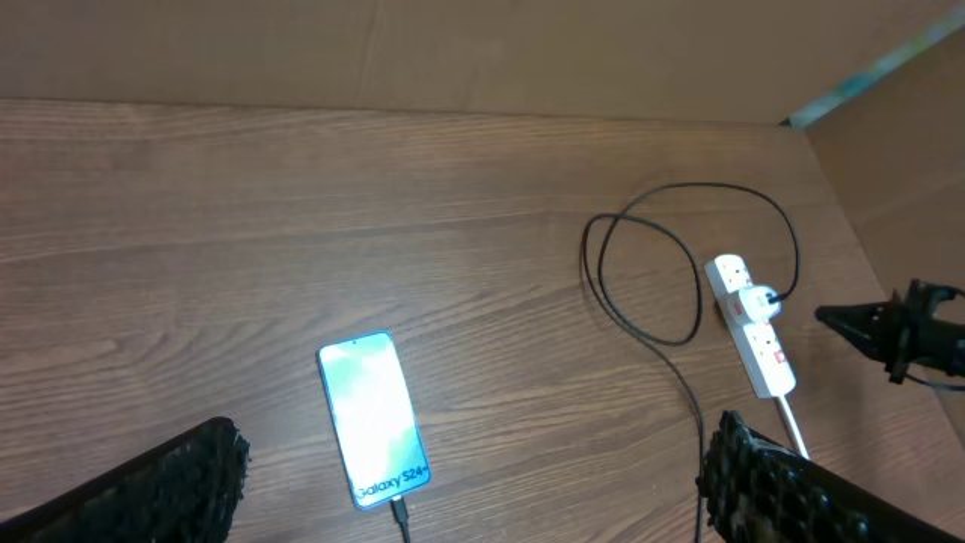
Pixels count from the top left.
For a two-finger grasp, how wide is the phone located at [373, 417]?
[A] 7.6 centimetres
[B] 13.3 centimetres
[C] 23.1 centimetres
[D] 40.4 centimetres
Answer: [A] 7.6 centimetres
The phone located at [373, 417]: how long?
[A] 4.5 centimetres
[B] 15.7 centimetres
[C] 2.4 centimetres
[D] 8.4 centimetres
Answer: [B] 15.7 centimetres
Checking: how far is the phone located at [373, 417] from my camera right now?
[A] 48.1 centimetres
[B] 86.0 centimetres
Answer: [A] 48.1 centimetres
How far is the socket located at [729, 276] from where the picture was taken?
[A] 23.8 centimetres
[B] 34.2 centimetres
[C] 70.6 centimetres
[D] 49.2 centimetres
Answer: [C] 70.6 centimetres
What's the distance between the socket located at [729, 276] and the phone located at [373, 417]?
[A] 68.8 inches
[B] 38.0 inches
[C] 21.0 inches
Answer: [C] 21.0 inches
